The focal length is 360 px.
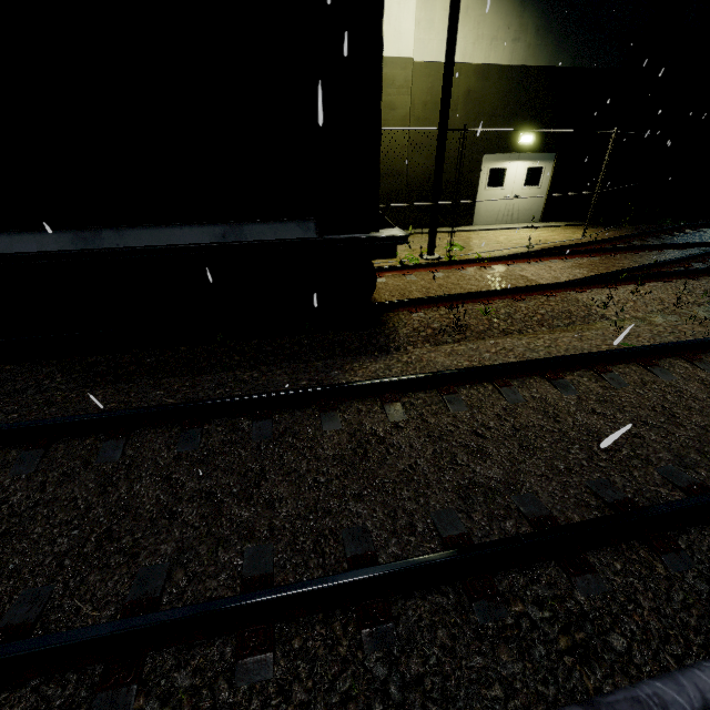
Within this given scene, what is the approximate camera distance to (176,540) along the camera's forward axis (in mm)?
2676

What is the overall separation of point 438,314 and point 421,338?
0.87m

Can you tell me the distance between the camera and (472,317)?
20.4 ft

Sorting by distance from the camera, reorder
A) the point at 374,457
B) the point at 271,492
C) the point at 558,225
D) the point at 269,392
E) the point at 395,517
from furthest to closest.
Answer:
the point at 558,225
the point at 269,392
the point at 374,457
the point at 271,492
the point at 395,517

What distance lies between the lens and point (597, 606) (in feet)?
7.43

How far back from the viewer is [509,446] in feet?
11.5

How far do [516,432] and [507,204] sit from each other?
510 inches

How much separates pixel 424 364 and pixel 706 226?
14255 mm

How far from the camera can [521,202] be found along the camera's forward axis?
14.0m

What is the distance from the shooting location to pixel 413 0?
988cm

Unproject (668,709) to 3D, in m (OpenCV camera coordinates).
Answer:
(0.35, 0.40, 0.40)

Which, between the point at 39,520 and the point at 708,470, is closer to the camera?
the point at 39,520

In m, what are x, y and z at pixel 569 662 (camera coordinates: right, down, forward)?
(1.24, 1.77, 2.04)

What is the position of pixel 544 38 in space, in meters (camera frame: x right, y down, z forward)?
(6.06, -10.16, 11.38)

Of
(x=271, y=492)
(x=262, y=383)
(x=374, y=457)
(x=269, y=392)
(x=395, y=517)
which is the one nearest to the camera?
(x=395, y=517)

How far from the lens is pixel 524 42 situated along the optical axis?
37.2ft

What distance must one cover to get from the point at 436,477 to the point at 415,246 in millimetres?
9533

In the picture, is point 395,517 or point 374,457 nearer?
point 395,517

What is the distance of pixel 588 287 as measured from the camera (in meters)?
7.27

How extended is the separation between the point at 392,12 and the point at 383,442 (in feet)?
40.1

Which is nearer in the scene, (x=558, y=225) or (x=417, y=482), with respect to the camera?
(x=417, y=482)

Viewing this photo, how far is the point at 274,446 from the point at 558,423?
2992mm

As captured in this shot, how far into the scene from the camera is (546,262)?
909 cm
